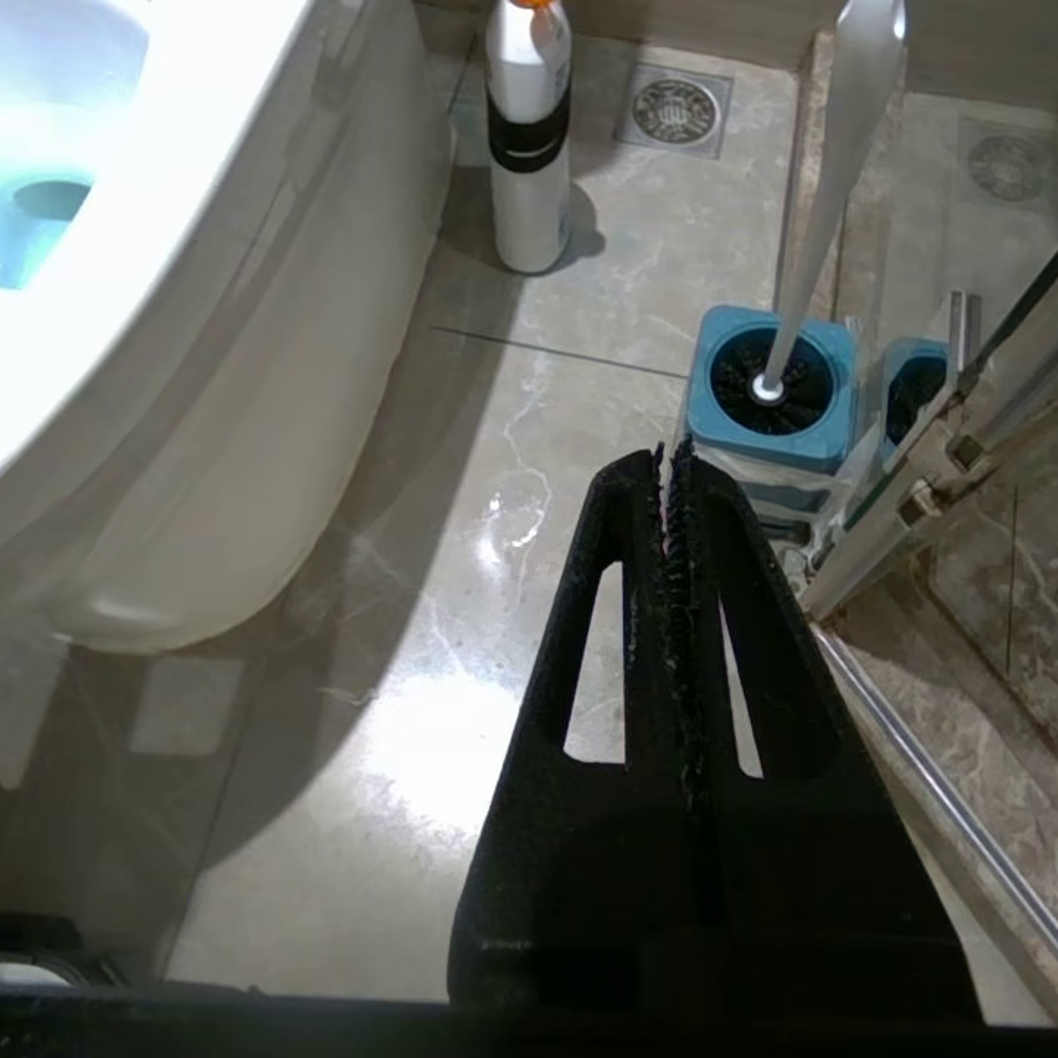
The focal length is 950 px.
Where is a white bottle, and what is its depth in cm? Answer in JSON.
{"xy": [540, 240], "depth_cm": 78.4}
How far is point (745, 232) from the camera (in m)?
0.85
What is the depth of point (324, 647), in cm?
70.6
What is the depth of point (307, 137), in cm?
43.8
